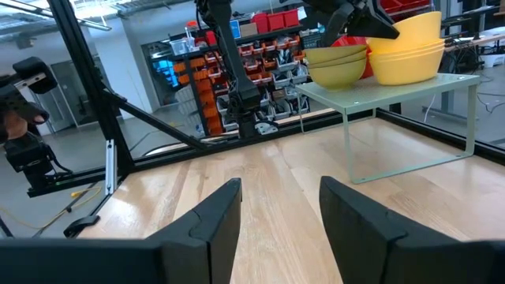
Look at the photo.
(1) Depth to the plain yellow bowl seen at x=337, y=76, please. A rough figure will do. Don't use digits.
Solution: Four hundred seventy-four millimetres.
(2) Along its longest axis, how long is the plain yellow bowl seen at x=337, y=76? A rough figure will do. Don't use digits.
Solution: Ninety-three millimetres.
